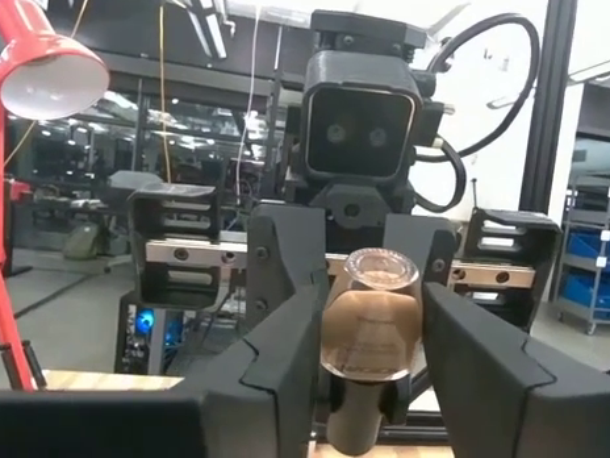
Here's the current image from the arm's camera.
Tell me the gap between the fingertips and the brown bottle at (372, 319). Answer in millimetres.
About 12 millimetres.
